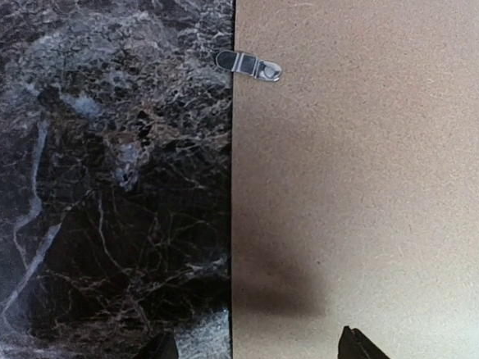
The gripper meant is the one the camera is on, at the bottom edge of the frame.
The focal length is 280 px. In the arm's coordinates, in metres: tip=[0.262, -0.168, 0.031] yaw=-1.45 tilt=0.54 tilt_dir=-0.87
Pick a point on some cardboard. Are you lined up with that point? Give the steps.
Cardboard: pixel (376, 175)
Going straight down, the gripper lands at: (238, 323)
Error right in the picture ≈ 0.059 m
Error up in the picture ≈ 0.059 m
Picture right, in the arm's axes = (cos(yaw), sin(yaw)) = (cos(-1.45), sin(-1.45)) = (0.121, -0.993)
Picture up, in the arm's axes = (-sin(yaw), cos(yaw)) = (0.993, 0.121)
Move = error right · picture right + error up · picture up = 0.059 · (0.121, -0.993) + 0.059 · (0.993, 0.121) = (0.066, -0.051) m
Target = tip + move = (0.262, -0.168) + (0.066, -0.051) = (0.328, -0.219) m
Length of the move = √(0.066² + (-0.051)²) = 0.083 m
Lined up (within 0.02 m)? 0.083 ≥ 0.02, so no
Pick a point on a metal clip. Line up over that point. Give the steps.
Metal clip: pixel (236, 61)
Going straight down, the gripper lands at: (238, 323)
Error right in the picture ≈ 0.002 m
Error up in the picture ≈ 0.103 m
Picture right, in the arm's axes = (cos(yaw), sin(yaw)) = (cos(-1.45), sin(-1.45)) = (0.121, -0.993)
Picture up, in the arm's axes = (-sin(yaw), cos(yaw)) = (0.993, 0.121)
Move = error right · picture right + error up · picture up = 0.002 · (0.121, -0.993) + 0.103 · (0.993, 0.121) = (0.103, 0.010) m
Target = tip + move = (0.262, -0.168) + (0.103, 0.010) = (0.365, -0.158) m
Length of the move = √(0.103² + 0.010²) = 0.103 m
Already lined up (within 0.02 m)? 0.103 ≥ 0.02, so no
